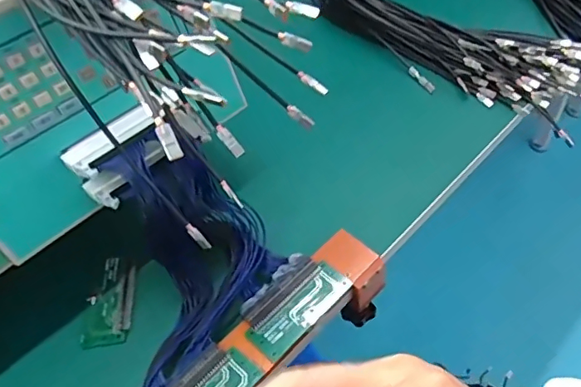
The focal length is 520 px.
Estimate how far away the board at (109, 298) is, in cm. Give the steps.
Edges: (119, 257), (102, 346)
True span ~ 8.3 cm
Apparent span = sqrt((119 - 102)**2 + (346 - 257)**2) = 91 px
Distance = focal length * true span / apparent span = 520 * 8.3 / 91 = 47.4 cm
